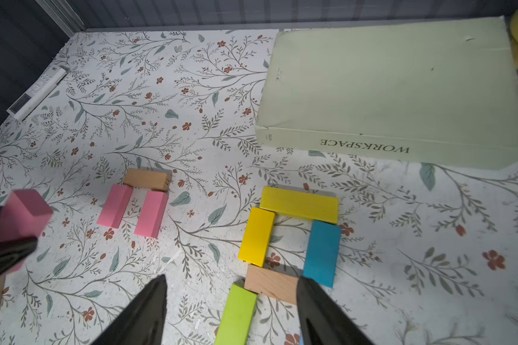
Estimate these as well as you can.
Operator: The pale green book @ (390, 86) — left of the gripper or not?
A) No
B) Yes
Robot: A
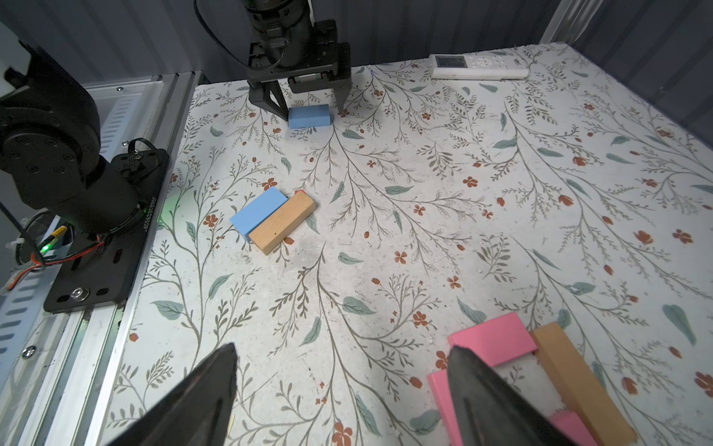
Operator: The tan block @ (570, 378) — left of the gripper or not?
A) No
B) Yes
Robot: A
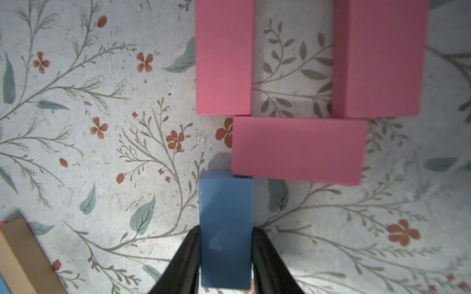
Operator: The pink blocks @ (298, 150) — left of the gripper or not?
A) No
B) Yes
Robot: A
